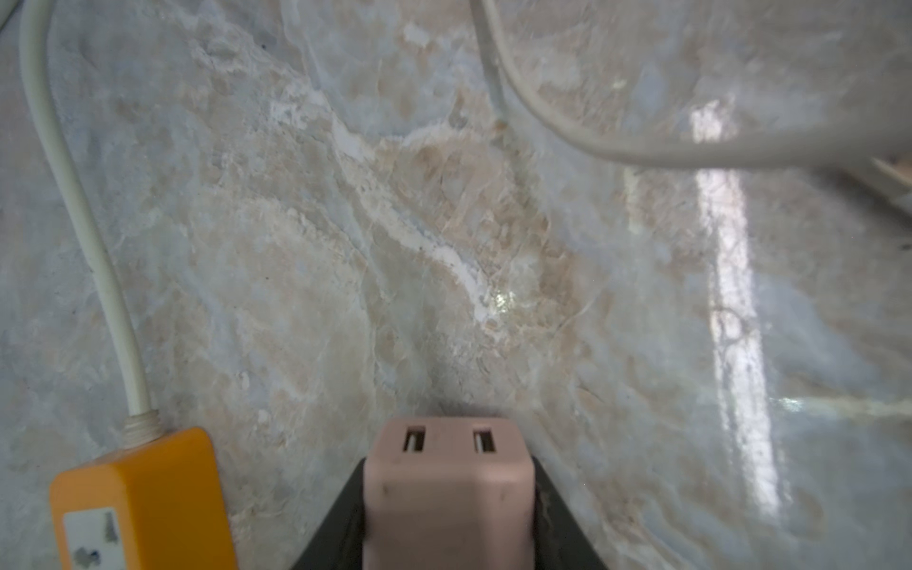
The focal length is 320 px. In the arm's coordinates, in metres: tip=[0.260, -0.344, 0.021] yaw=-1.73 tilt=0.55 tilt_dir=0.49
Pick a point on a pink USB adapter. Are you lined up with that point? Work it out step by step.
Pink USB adapter: at (446, 474)
Spot straight below the gripper: (449, 470)
Gap right in the image ≈ 0.007 m
Gap up in the image ≈ 0.012 m
Image right, in the arm's axes = (cos(yaw), sin(yaw)) = (cos(-1.73), sin(-1.73)) = (-0.159, -0.987)
Image up, in the arm's axes = (-sin(yaw), cos(yaw)) = (0.987, -0.159)
Move = gap right × image right + gap up × image up = 0.007 × (-0.159, -0.987) + 0.012 × (0.987, -0.159) = (0.011, -0.009) m
Target = tip + move = (0.260, -0.344) + (0.011, -0.009) = (0.271, -0.353) m
Distance to move = √(0.011² + (-0.009)²) = 0.014 m
Lined up (within 0.02 m)? 0.014 < 0.02, so yes
